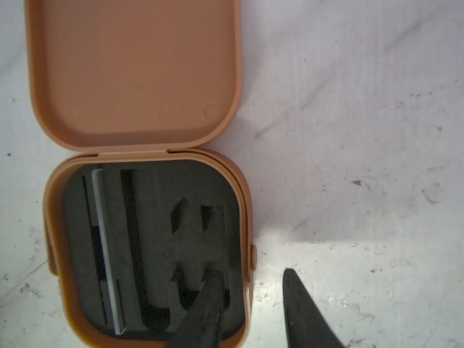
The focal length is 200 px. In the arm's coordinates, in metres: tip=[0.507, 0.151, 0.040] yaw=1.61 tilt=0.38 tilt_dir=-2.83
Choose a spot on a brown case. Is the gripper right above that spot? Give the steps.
Brown case: at (135, 75)
Going straight down, the gripper lands at: (253, 275)
Gap right in the picture ≈ -0.060 m
Gap up in the picture ≈ 0.094 m
Picture right, in the arm's axes = (cos(yaw), sin(yaw)) = (cos(1.61), sin(1.61)) = (-0.039, 0.999)
Picture up, in the arm's axes = (-sin(yaw), cos(yaw)) = (-0.999, -0.039)
Move = gap right × picture right + gap up × picture up = -0.060 × (-0.039, 0.999) + 0.094 × (-0.999, -0.039) = (-0.092, -0.064) m
Goal = tip + move = (0.507, 0.151) + (-0.092, -0.064) = (0.415, 0.087) m
Distance to move = √((-0.092)² + (-0.064)²) = 0.112 m
Lined up (within 0.02 m)? 0.112 ≥ 0.02, so no
